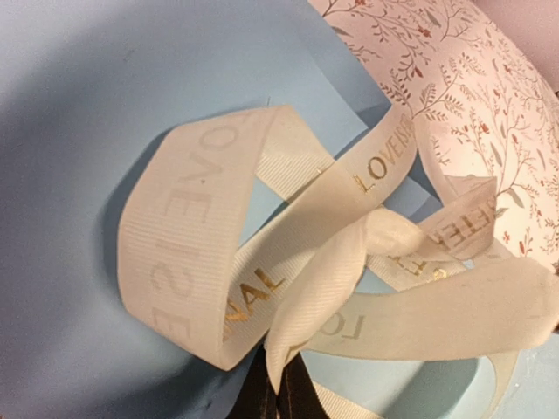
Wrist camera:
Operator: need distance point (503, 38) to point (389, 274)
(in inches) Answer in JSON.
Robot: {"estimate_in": 19.1}
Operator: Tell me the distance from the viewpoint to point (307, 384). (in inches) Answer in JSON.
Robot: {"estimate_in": 2.6}
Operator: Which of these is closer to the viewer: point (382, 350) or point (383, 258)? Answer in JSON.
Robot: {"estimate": "point (382, 350)"}
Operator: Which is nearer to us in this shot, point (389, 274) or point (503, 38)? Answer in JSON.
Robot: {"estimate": "point (389, 274)"}
